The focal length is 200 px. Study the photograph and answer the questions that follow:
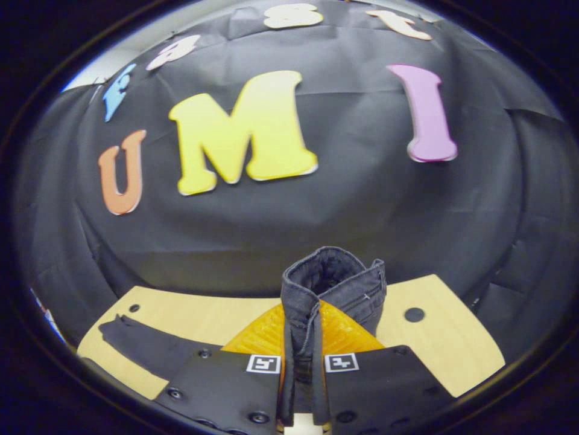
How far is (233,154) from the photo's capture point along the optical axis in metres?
0.40

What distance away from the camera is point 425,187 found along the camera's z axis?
0.39m

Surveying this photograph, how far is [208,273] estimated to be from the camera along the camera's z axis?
1.658ft

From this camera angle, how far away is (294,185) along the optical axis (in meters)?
0.42

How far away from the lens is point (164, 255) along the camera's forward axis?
1.676 ft

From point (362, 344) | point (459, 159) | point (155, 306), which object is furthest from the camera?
point (155, 306)

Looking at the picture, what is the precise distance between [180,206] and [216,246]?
15.9 cm

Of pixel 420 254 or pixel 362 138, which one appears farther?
pixel 420 254

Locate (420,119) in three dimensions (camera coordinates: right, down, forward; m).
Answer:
(0.308, -0.271, 0.325)

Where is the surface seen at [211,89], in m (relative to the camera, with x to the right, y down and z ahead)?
(-0.203, -0.367, 0.353)

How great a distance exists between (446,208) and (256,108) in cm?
56.5

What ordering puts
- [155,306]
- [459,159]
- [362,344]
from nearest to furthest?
[362,344] → [459,159] → [155,306]

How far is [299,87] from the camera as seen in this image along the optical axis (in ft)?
1.12

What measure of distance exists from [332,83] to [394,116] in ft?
0.55

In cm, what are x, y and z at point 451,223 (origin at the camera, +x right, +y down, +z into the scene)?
(47.3, 1.7, 41.8)

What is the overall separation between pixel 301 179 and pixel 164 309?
0.56 metres

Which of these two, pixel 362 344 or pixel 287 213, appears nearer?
pixel 362 344

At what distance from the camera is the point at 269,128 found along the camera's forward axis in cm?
37.8

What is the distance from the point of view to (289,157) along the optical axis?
0.40m

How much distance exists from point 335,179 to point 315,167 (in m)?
0.05

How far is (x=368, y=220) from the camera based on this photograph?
436mm

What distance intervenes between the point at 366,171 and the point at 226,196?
1.078 ft
